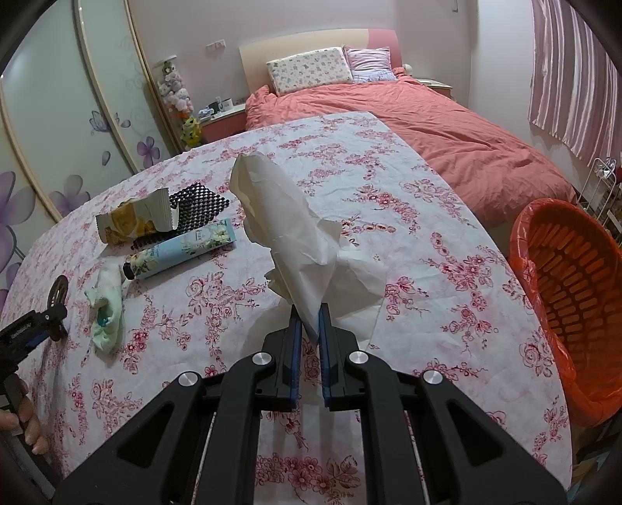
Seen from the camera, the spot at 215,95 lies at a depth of 176 cm.
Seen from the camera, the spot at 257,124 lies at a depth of 125 cm.
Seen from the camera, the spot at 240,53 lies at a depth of 148 cm.
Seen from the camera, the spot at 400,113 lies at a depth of 107 cm.
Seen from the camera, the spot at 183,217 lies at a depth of 23 cm.
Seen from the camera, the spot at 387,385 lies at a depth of 6 cm.
